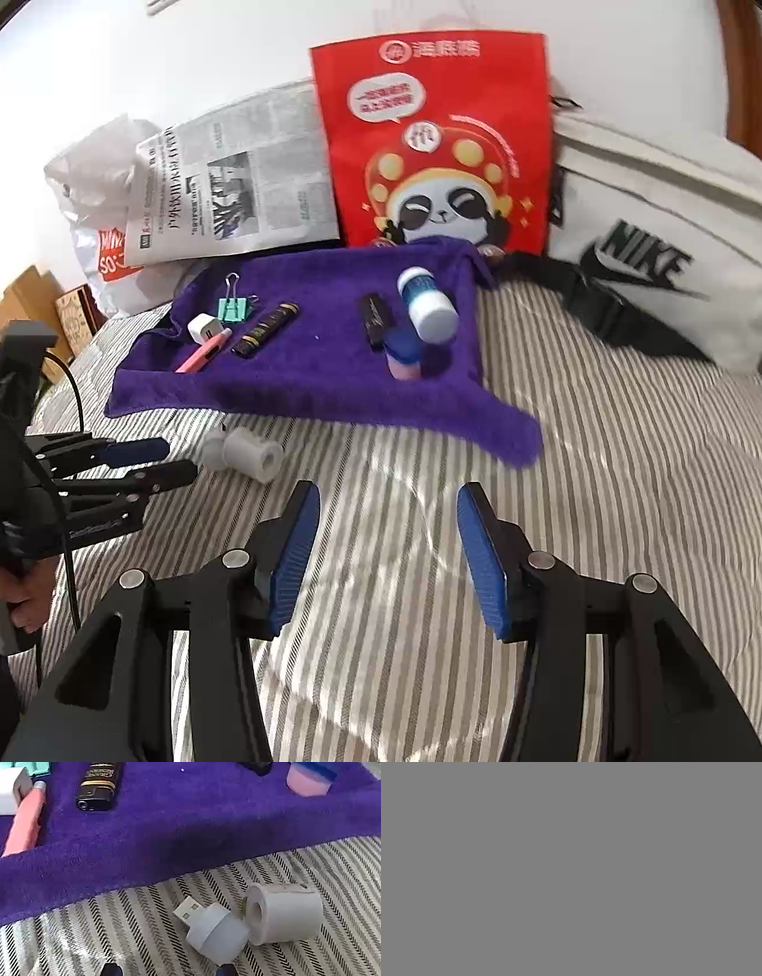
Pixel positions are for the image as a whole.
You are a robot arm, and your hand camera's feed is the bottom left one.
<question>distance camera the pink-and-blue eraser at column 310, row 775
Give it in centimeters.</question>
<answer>About 19.3 centimeters</answer>
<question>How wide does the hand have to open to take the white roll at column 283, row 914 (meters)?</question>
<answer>About 0.026 meters</answer>
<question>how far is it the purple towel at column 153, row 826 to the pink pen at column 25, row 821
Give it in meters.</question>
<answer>About 0.083 meters</answer>
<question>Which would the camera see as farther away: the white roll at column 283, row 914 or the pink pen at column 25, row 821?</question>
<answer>The pink pen</answer>
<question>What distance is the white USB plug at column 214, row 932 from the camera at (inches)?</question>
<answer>About 5.1 inches</answer>
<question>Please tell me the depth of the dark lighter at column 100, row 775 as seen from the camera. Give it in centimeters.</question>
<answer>About 19.2 centimeters</answer>
